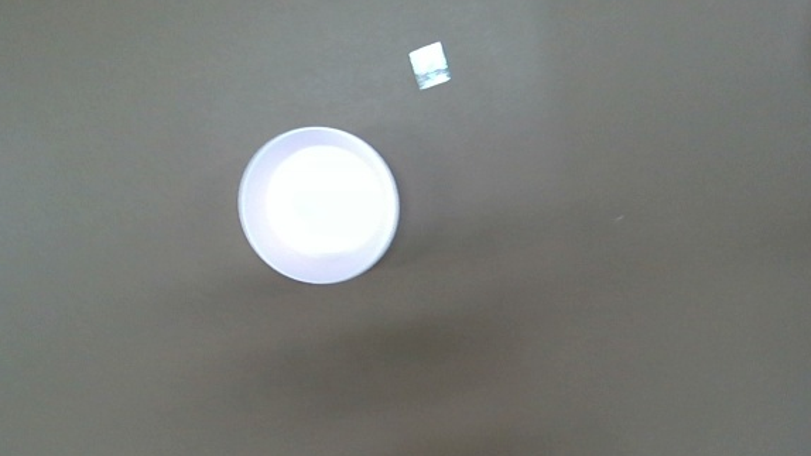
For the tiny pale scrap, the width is three centimetres.
